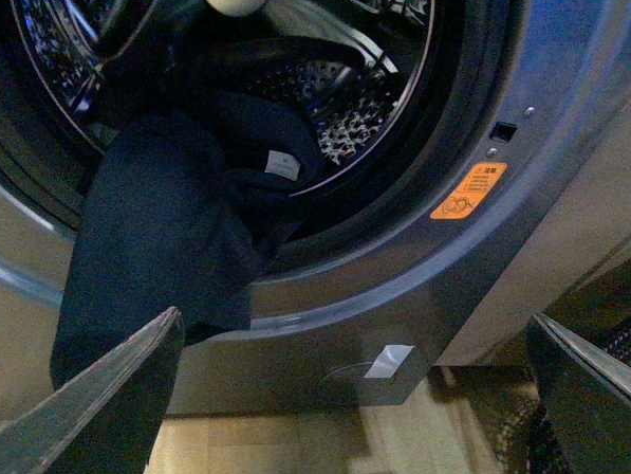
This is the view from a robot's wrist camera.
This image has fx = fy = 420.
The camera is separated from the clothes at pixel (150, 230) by 337 mm.
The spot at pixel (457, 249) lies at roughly 408 mm from the camera.
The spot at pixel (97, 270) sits 314 mm from the camera.
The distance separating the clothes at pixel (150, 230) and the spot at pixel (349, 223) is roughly 177 mm.
